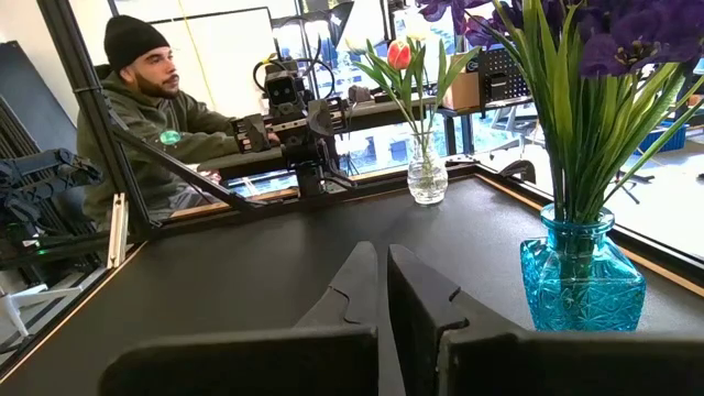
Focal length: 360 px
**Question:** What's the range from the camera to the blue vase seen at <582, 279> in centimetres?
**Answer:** 24.8 centimetres.

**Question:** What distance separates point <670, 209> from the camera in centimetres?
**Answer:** 218.8 centimetres.

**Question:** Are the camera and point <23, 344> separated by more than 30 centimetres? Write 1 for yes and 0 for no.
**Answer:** 1

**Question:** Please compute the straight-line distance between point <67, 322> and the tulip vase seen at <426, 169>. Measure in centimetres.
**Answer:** 58.4 centimetres.

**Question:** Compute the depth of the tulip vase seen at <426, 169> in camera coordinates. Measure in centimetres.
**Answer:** 65.4 centimetres.

